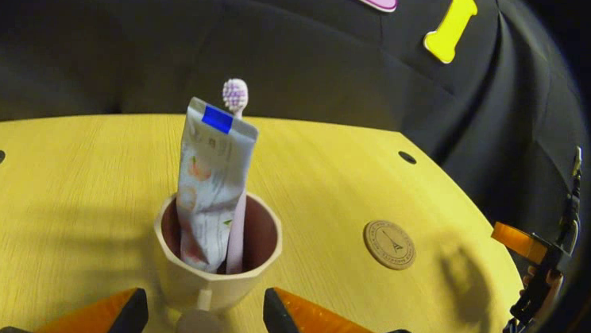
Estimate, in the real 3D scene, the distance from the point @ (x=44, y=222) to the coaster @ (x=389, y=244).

42.9 cm

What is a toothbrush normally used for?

Cleaning teeth

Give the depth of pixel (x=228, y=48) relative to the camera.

32.6 cm

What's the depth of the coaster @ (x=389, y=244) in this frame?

33.3 cm

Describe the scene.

A light cup holding a tube and a toothbrush stands on a yellowish wooden table, with a round brown disc lying to its right. Orange and black gripper fingers show at the bottom edge, and another black and orange device is at the right. Dark fabric hangs behind the table, with a yellow bone-shaped item on it.

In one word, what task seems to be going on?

Grasping

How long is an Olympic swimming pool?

50 metres

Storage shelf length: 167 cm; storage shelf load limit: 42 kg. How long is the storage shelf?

167 cm

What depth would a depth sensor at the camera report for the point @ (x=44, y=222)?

15.5 cm

